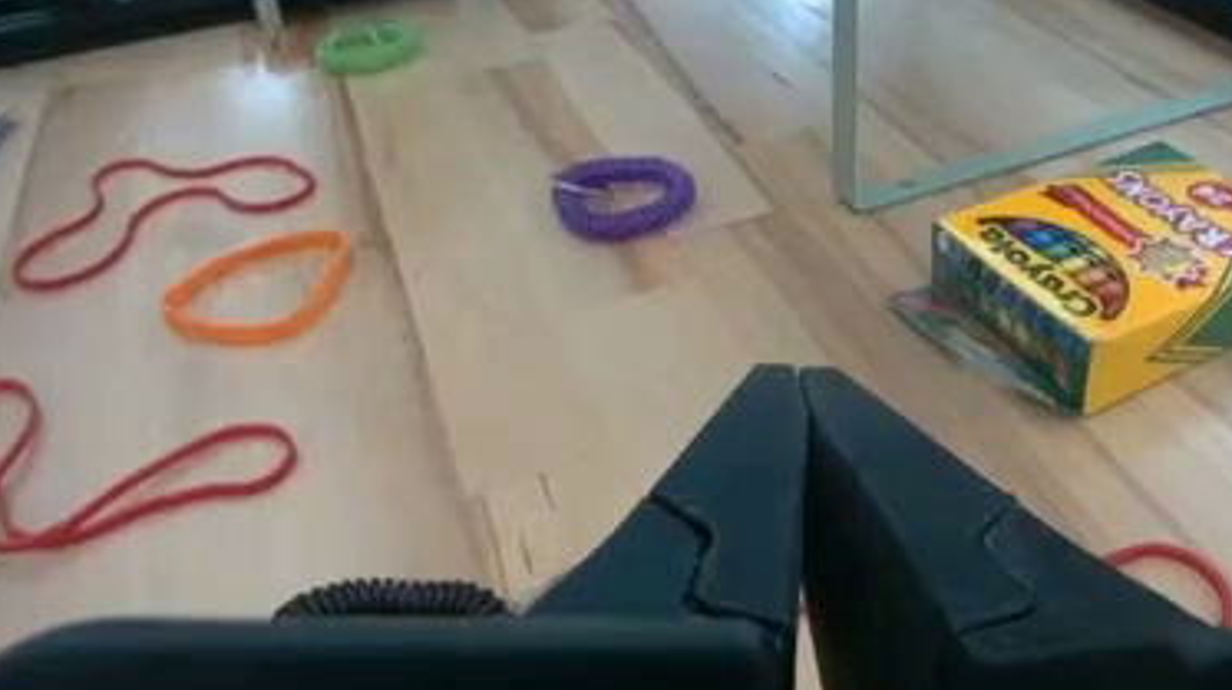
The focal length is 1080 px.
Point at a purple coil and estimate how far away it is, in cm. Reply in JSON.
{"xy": [582, 183], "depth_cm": 41.6}
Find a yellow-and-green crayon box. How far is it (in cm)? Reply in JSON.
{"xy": [1127, 265], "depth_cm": 31.4}
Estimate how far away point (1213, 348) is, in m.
0.313
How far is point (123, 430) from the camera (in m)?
0.318
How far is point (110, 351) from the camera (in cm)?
35.0
